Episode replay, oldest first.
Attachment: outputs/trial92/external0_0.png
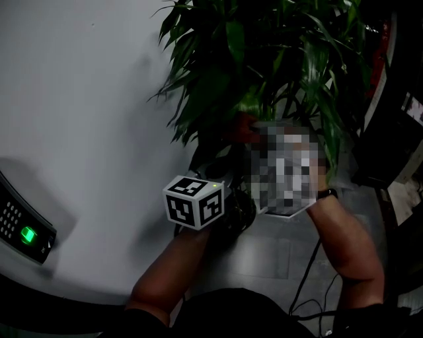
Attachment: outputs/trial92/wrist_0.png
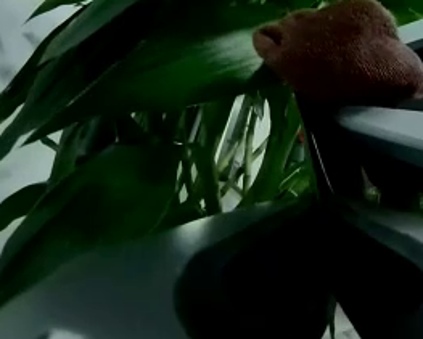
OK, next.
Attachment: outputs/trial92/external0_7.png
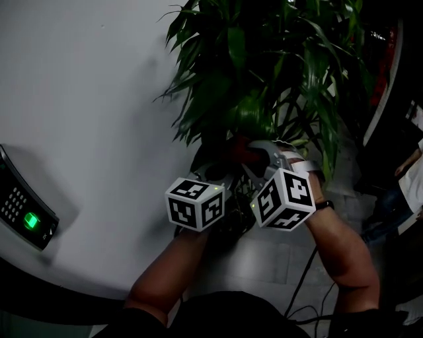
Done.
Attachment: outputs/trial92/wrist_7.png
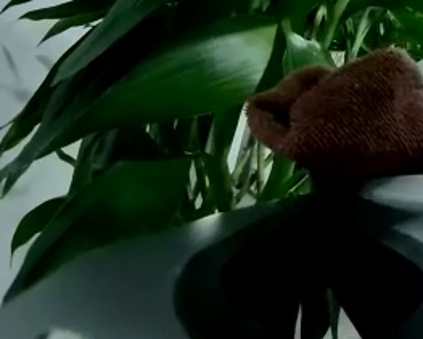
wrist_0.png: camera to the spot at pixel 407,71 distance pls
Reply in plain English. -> About 7.5 cm.
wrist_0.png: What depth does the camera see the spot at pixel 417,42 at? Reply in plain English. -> It's roughly 8.1 cm from the lens.
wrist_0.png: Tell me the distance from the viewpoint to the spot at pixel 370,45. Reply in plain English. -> The depth is 6.9 cm.
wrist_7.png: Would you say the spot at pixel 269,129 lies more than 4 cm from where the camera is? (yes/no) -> yes
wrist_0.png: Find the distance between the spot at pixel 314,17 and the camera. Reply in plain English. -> About 7.2 cm from the camera.
